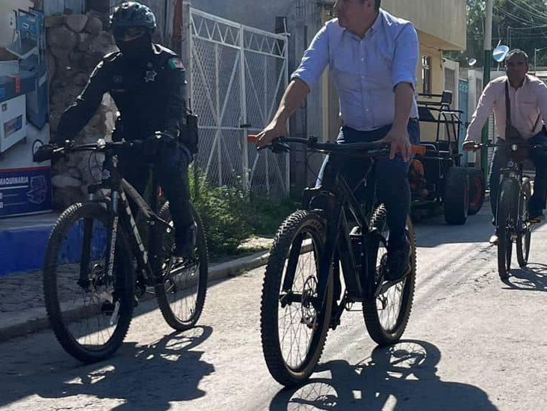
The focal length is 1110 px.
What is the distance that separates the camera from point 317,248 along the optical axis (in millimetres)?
5098

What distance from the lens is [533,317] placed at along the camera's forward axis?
272 inches

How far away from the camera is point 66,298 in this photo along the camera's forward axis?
561 centimetres

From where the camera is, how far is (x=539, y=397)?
4.82 metres

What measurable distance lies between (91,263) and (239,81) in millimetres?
10792

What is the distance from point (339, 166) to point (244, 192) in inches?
363

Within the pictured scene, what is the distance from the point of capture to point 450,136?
16.1m

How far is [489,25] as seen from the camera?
27.9 meters

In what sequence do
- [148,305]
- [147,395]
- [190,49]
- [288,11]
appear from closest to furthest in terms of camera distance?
1. [147,395]
2. [148,305]
3. [190,49]
4. [288,11]

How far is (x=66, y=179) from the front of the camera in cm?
1112

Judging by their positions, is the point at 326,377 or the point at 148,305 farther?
the point at 148,305

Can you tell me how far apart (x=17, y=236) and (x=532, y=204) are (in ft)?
13.8

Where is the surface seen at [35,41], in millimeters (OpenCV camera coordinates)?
(-2290, -1581, 10858)

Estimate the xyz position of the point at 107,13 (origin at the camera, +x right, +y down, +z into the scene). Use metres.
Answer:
(-1.74, -2.02, 11.77)

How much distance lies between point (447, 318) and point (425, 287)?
1361 millimetres

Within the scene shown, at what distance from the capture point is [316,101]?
20.6m

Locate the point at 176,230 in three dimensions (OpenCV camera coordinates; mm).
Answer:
(-568, 145, 6611)

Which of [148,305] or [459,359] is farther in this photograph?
[148,305]

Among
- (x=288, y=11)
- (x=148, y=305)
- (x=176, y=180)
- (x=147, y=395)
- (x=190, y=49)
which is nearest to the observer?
(x=147, y=395)

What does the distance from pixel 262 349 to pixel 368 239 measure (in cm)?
76

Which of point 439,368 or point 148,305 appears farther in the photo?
point 148,305

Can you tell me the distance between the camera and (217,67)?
49.4 feet

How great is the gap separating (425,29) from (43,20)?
16.6 meters
